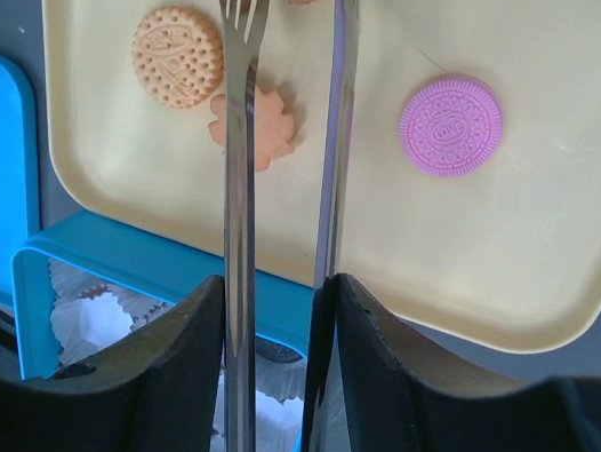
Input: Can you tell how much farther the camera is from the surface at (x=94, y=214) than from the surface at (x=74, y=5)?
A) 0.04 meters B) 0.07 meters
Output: A) 0.04 meters
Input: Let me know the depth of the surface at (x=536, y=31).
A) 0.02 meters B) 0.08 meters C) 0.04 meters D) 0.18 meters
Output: D) 0.18 meters
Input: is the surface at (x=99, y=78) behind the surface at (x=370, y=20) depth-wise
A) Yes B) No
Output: A) Yes
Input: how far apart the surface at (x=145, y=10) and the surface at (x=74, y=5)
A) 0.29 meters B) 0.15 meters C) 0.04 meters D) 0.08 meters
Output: C) 0.04 meters
